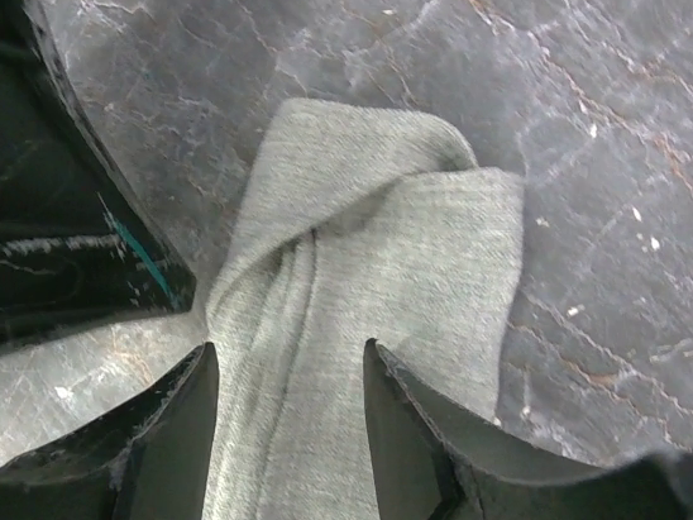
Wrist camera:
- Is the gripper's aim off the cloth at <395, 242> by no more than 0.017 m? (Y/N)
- N
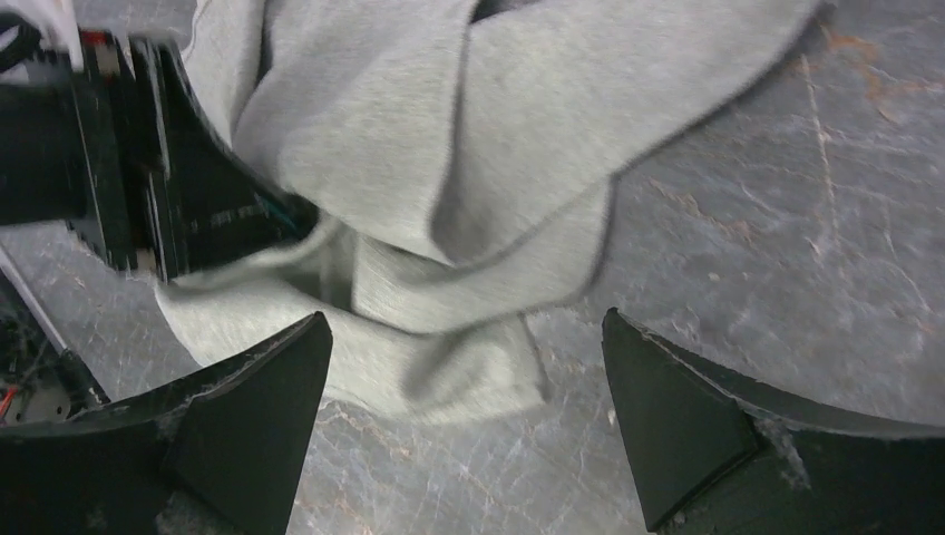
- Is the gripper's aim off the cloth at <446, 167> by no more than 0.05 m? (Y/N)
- Y
